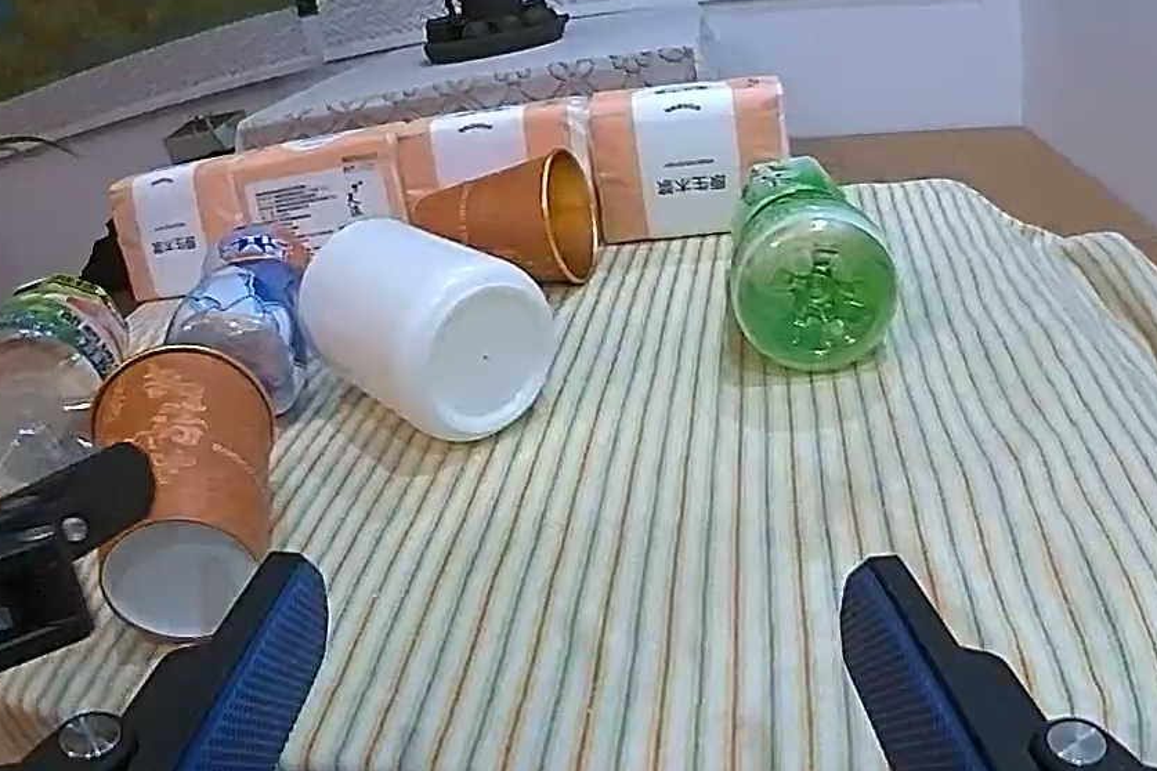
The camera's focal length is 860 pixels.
1. After turning the picture upside down, would the cup end up nearer the top edge than the green bottle @ (810, 263)?
yes
2. If the image is covered over from the top downward, is the green bottle @ (810, 263) hidden before the cup?
yes
3. Suppose a fan blew on the green bottle @ (810, 263) from the side that faces the centre of the picture. Which way would it get pushed, right or left?
right
4. If the wrist camera rolled 180 degrees about its lens axis, on which side of the cup would the green bottle @ (810, 263) appear, left or right?
left
